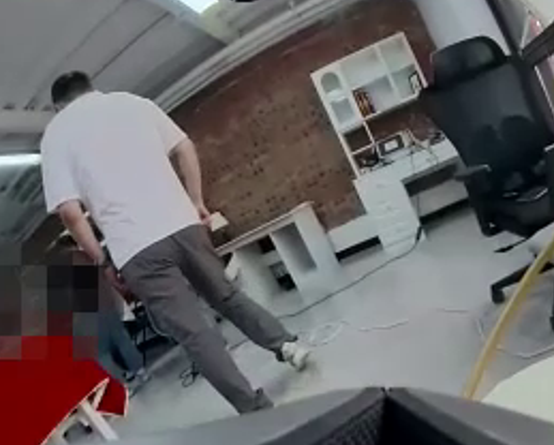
Question: What depth would a depth sensor at the camera report for point (336, 127)? Use a full sentence.
Answer: The depth of point (336, 127) is 9.8 feet.

Question: How far off is point (251, 234) from whoever took this picture? Use a full sentence.
Answer: The camera depth at point (251, 234) is 10.8 feet.

Question: Point (339, 97) — depth? Use a full sentence.
Answer: The z-distance from the camera to point (339, 97) is 9.7 feet.

Question: Compute the depth of point (443, 232) in camera coordinates. Use a full sentence.
Answer: Looking through the camera, point (443, 232) is about 8.0 feet away.

Question: distance camera point (439, 43)
Use a full sentence.
Answer: The distance between the lens and point (439, 43) is 8.2 feet.

